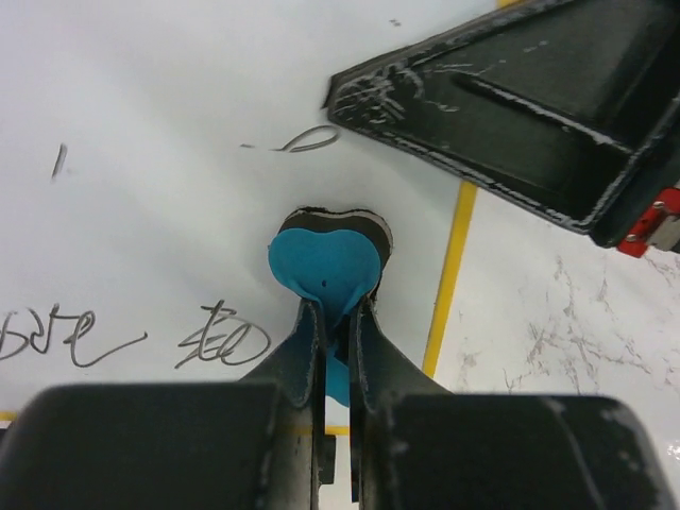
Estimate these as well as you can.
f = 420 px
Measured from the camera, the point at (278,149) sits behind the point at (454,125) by 22 millimetres.
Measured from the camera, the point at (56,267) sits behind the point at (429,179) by 23 millimetres.
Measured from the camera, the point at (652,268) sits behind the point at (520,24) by 187 millimetres.
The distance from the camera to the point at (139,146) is 141 millimetres.
